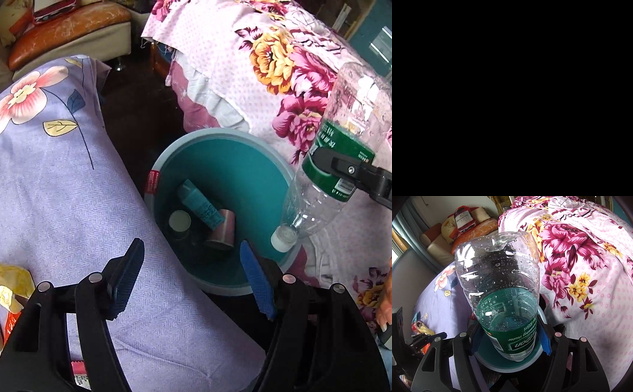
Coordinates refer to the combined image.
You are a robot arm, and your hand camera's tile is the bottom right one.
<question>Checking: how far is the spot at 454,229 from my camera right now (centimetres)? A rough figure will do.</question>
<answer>87 centimetres</answer>
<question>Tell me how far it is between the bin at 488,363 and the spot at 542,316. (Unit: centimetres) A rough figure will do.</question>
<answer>20 centimetres</answer>
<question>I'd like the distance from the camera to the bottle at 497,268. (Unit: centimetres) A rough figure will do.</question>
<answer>7 centimetres</answer>
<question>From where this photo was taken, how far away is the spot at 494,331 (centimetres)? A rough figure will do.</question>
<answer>8 centimetres</answer>
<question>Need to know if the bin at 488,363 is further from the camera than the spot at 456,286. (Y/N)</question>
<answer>N</answer>
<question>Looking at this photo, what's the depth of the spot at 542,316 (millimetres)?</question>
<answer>212 millimetres</answer>
